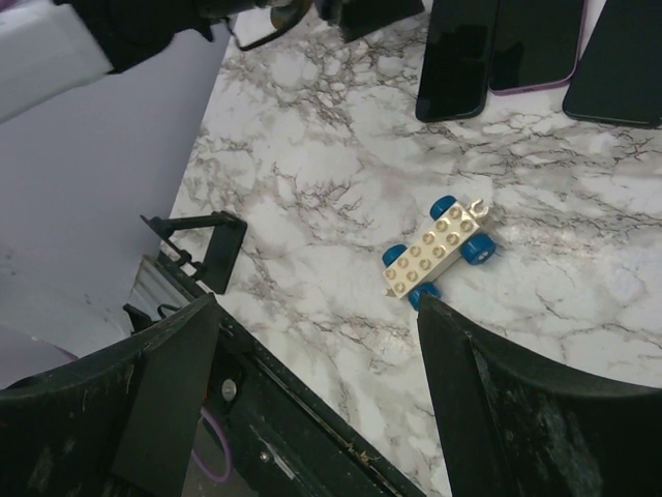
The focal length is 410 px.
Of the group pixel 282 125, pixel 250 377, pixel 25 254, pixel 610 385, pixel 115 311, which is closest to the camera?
pixel 610 385

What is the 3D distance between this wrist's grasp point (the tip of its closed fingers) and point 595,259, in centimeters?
24.3

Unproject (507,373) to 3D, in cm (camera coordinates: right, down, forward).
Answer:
(3.3, 2.3, 7.7)

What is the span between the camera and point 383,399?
389 mm

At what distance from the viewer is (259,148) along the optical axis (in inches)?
23.21

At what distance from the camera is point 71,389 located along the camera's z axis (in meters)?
0.07

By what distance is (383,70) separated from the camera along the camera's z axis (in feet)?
1.50

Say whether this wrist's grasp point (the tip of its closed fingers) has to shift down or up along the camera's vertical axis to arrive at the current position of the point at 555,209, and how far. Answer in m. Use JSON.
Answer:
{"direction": "up", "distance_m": 0.052}

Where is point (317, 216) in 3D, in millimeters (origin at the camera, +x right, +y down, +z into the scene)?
(-20, -41, 488)

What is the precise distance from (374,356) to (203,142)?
0.50 m

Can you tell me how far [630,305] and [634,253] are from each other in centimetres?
3.7

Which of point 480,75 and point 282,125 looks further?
point 282,125

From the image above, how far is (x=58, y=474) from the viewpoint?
0.06 metres

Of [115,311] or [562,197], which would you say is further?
[115,311]

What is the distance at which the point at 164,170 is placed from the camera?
0.75m

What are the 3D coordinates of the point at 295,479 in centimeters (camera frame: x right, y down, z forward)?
(-4.2, 25.3, 44.5)

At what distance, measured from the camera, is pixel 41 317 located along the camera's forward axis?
1.293 feet

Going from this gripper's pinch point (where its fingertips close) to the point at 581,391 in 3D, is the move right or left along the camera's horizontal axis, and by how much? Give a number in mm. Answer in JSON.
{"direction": "right", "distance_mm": 43}

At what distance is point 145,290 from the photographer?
763 mm

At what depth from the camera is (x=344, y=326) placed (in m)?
0.43

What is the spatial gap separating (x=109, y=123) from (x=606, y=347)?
0.73 meters

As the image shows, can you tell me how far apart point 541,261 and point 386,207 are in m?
0.16

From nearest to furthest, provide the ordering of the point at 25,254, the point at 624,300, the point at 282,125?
the point at 624,300 → the point at 282,125 → the point at 25,254

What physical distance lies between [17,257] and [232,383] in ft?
0.93

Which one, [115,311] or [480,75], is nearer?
[480,75]

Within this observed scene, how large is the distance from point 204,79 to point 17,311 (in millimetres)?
520

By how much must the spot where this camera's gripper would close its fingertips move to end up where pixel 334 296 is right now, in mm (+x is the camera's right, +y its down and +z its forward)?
(7, 31, 302)
